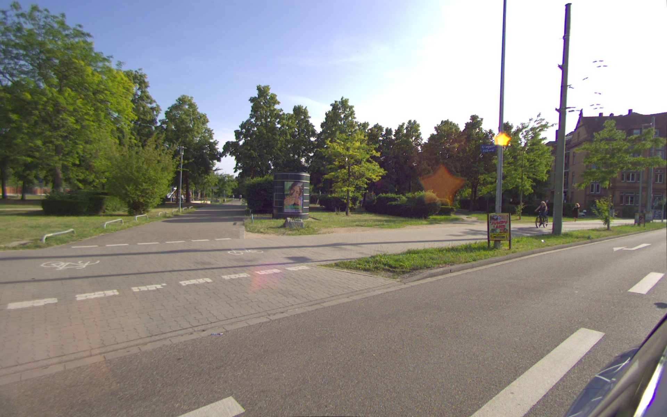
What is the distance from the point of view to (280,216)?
19699mm

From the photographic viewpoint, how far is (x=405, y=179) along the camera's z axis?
148 ft

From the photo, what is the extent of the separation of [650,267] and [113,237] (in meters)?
14.5

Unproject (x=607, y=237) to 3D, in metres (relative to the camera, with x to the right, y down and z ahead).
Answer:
(13.84, 1.58, 17.14)

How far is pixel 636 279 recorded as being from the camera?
7.08 m

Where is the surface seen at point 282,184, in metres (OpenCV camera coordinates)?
(-2.62, -1.09, 19.68)

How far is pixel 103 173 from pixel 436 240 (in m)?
18.9

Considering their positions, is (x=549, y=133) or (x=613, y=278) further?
(x=549, y=133)

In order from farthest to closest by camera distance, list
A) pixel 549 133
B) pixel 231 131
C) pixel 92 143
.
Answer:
pixel 231 131, pixel 549 133, pixel 92 143

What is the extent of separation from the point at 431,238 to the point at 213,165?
134 feet

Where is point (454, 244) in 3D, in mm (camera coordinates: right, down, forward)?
(4005, 1230, 11036)

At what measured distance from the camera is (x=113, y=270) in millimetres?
6215

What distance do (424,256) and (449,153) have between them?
42.3 meters

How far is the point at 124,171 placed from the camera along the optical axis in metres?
20.3

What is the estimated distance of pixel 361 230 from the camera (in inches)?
587

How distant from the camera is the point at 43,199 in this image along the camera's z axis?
19.0m

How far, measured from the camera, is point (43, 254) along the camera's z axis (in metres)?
7.10

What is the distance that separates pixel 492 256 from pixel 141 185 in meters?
19.6

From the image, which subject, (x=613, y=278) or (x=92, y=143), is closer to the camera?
(x=613, y=278)

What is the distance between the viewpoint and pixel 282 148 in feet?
134

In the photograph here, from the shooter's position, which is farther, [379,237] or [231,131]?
[231,131]

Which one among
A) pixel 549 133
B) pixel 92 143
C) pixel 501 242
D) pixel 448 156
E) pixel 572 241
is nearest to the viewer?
pixel 501 242

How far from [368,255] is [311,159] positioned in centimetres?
3490
